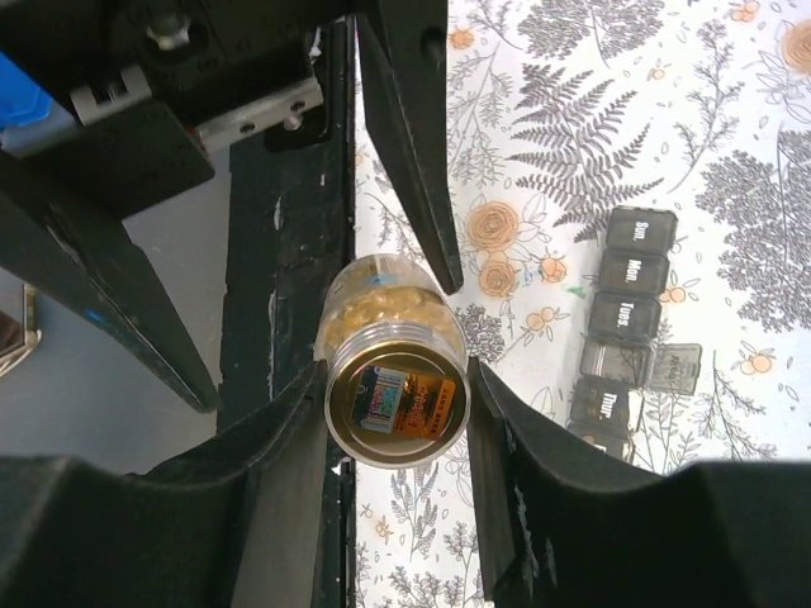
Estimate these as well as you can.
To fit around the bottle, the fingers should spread forty millimetres.
